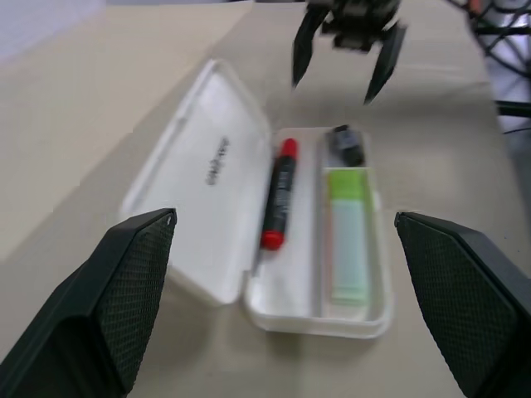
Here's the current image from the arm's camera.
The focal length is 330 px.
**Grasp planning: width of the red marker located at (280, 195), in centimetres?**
Roughly 1.7 cm

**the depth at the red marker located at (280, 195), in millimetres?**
Roughly 252 mm

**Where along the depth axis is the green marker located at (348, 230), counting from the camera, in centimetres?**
Roughly 22.3 cm

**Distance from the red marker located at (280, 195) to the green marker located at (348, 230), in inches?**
Roughly 2.3 in

